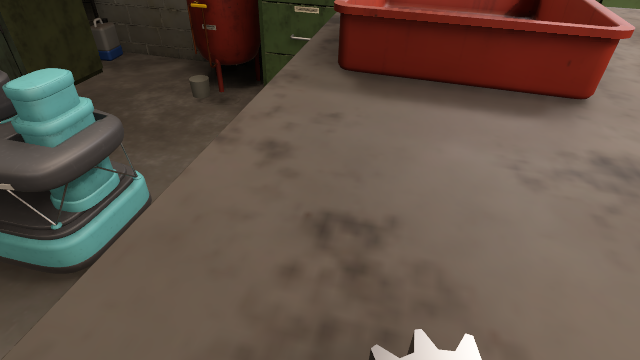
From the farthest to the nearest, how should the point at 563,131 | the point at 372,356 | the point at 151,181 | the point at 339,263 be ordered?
the point at 151,181
the point at 563,131
the point at 339,263
the point at 372,356

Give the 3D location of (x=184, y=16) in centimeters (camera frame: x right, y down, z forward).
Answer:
(-90.7, -109.4, 252.5)

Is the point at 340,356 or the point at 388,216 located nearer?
the point at 340,356

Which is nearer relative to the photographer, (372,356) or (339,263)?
(372,356)

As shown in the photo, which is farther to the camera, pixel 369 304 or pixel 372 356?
pixel 369 304

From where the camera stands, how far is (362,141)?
0.172 metres

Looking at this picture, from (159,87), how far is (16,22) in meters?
0.713

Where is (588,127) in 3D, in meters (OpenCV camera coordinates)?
(0.134, -0.026, 0.188)

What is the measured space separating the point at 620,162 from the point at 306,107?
14.5 cm

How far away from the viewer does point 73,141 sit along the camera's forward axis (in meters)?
0.982

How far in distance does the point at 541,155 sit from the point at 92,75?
279.4 centimetres

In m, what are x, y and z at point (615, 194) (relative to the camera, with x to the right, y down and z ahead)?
(0.113, 0.006, 0.144)

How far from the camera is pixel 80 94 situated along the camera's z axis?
219.0 centimetres

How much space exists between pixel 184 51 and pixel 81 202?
1875 mm

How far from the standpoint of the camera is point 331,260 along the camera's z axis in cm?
11.4

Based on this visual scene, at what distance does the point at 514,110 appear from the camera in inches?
7.95

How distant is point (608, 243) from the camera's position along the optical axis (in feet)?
0.403

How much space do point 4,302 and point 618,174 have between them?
4.601 feet

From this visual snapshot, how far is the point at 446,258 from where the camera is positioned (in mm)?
116

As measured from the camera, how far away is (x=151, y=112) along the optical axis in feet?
6.651

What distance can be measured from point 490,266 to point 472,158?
6.2cm

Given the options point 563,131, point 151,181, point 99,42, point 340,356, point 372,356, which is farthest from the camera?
point 99,42

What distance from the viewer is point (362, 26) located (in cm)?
22.3
